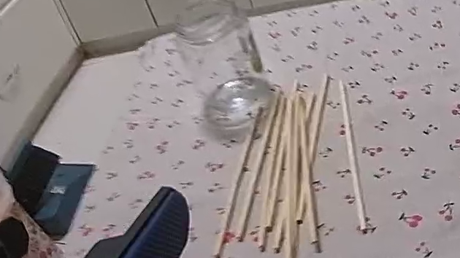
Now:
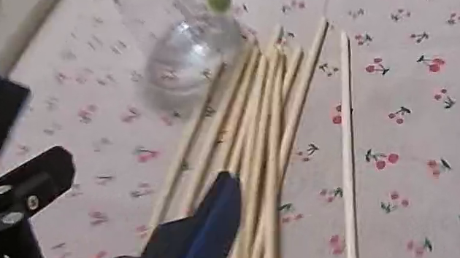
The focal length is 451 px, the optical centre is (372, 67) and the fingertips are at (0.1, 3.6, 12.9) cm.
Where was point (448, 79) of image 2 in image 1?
[410, 102]
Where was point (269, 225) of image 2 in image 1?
[307, 193]
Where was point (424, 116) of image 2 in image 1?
[397, 125]
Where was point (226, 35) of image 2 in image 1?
[259, 89]
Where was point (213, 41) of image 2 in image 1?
[250, 94]
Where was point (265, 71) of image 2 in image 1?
[292, 108]
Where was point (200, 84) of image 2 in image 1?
[247, 121]
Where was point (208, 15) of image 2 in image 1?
[247, 77]
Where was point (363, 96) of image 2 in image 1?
[357, 117]
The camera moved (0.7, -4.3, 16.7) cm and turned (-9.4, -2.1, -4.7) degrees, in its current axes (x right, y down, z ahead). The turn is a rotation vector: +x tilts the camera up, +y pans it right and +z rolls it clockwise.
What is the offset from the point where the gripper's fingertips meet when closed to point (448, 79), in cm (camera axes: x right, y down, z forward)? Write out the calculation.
In image 1: (410, 102)
Lens distortion: small
Without the rotation = (410, 102) rotated by (9.4, 2.1, 4.7) degrees = (427, 32)
Disparity in y = 32 - 79 = -47 px
Pixels from centre = 32 - 67 = -35 px
Depth = (focal length * move down - pixels from centre * move ahead) / disparity = (451 * (-4.3) - (-35) * 16.7) / (-47) = (-1939.3 - (-584.5)) / (-47) = -1354.8 / (-47) = 28.8 cm
Right of the camera = (x - centre x) * depth / focal length = (448 - 372) * 28.8 / 451 = 4.9 cm
Down from the camera = (y - centre y) * depth / focal length = (79 - 67) * 28.8 / 451 = 0.8 cm
Offset = (right, down, depth) - fingertips = (4.9, 0.8, 28.8) - (0.1, 3.6, 12.9) = (4.8, -2.8, 15.9) cm
If I closed now, would that point be between the fingertips? no
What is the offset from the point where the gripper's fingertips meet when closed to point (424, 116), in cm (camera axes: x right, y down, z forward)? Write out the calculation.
In image 1: (397, 125)
Lens distortion: small
Without the rotation = (397, 125) rotated by (9.4, 2.1, 4.7) degrees = (412, 53)
Disparity in y = 53 - 116 = -63 px
Pixels from centre = 53 - 67 = -14 px
Depth = (focal length * move down - pixels from centre * move ahead) / disparity = (451 * (-4.3) - (-14) * 16.7) / (-63) = (-1939.3 - (-233.8)) / (-63) = -1705.5 / (-63) = 27.1 cm
Right of the camera = (x - centre x) * depth / focal length = (424 - 372) * 27.1 / 451 = 3.1 cm
Down from the camera = (y - centre y) * depth / focal length = (116 - 67) * 27.1 / 451 = 2.9 cm
Offset = (right, down, depth) - fingertips = (3.1, 2.9, 27.1) - (0.1, 3.6, 12.9) = (3.0, -0.7, 14.2) cm
If I closed now, would that point be between the fingertips? no
